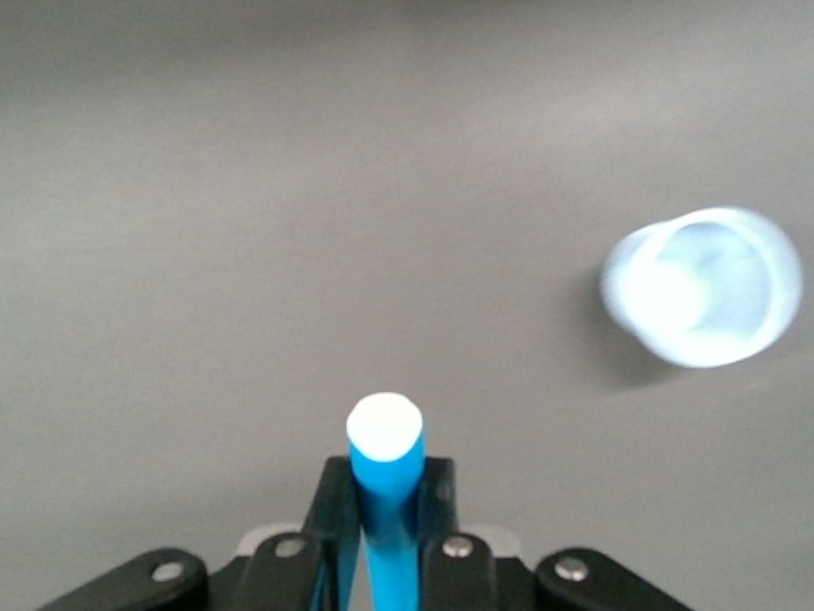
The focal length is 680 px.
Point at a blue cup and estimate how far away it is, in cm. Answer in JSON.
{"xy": [701, 289], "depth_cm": 47.3}
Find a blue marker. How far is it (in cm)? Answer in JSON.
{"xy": [385, 466], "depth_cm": 13.3}
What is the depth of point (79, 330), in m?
0.509
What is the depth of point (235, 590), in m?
0.112
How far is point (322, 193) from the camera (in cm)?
49.8
